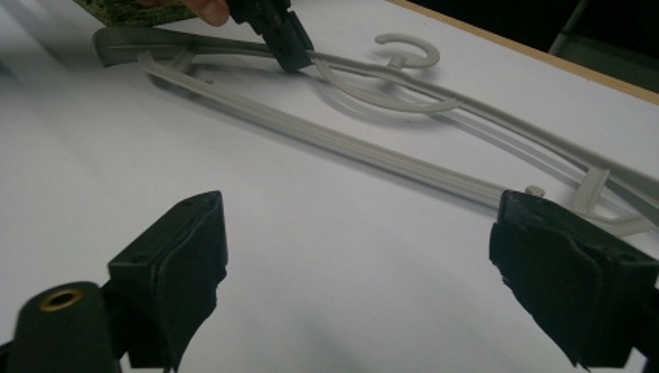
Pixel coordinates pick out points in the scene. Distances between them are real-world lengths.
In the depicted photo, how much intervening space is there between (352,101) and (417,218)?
12.1cm

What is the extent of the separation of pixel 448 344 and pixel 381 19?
38.4 centimetres

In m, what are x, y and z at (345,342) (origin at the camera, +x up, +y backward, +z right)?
(-0.064, -0.138, 0.007)

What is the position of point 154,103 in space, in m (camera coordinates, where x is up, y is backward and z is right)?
(0.059, -0.238, -0.123)

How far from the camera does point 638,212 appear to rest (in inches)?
8.47

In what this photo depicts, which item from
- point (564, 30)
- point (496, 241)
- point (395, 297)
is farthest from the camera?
point (564, 30)

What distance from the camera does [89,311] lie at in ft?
0.183

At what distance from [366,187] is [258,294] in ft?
0.295

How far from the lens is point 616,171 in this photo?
0.753 feet

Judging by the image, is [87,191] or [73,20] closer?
[87,191]

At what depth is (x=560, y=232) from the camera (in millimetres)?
72

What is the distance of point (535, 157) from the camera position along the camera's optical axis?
0.246 m

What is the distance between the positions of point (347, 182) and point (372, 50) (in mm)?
198

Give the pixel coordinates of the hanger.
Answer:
(373, 143)

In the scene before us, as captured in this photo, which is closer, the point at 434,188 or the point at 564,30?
the point at 434,188

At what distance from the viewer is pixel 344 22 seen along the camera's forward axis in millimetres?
390

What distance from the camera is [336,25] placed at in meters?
0.382

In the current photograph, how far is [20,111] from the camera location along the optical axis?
0.215 m
